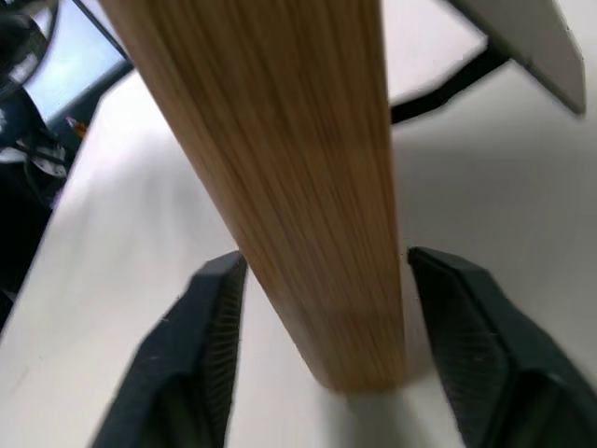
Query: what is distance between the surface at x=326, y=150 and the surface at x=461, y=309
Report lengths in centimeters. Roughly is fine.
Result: 4 cm.
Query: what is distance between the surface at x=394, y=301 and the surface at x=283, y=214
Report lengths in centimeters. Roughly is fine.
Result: 4 cm.
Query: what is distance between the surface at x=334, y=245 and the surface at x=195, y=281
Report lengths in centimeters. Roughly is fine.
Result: 3 cm.
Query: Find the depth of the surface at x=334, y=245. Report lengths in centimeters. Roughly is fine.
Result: 8 cm.
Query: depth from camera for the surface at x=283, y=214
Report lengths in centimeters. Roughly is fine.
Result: 7 cm.
